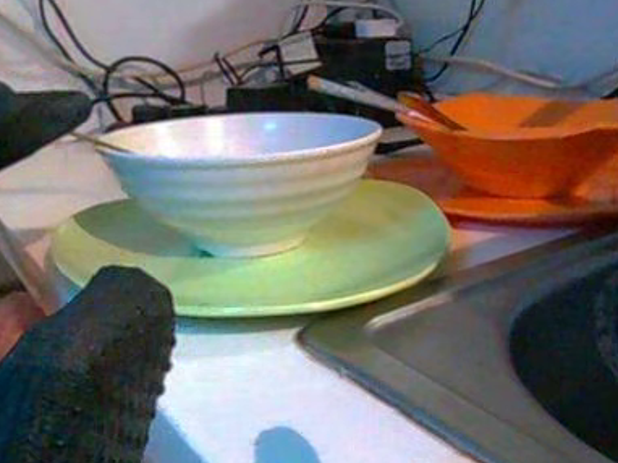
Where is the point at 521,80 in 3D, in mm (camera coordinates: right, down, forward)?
(229, -162, 683)

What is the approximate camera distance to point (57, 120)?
30.4 cm

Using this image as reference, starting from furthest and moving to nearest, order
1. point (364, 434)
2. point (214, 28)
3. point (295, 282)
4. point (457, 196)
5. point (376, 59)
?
point (214, 28) → point (376, 59) → point (457, 196) → point (295, 282) → point (364, 434)

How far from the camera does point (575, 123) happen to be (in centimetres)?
50.5

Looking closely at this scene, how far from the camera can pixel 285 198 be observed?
1.037 feet

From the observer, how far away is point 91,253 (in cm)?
36.4

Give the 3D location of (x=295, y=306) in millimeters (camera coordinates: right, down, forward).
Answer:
(-5, 31, 269)

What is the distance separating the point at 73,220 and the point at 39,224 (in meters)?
0.10

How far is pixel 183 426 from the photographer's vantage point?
228mm

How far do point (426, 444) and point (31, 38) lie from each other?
2.407 ft

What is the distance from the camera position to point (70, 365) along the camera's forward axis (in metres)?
0.07

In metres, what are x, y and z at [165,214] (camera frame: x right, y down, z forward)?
(-0.072, -0.009, 0.337)

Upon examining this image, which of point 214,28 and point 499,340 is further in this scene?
point 214,28

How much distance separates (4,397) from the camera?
67 mm

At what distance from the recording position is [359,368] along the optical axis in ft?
0.81

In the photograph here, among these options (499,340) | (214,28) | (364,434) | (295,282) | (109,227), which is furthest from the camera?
(214,28)

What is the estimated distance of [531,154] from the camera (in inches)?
16.03

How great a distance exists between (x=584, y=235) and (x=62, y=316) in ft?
1.16

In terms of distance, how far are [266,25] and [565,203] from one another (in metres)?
0.61

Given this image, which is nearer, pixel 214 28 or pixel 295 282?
pixel 295 282

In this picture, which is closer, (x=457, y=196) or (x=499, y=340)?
(x=499, y=340)

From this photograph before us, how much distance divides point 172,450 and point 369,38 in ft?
2.11
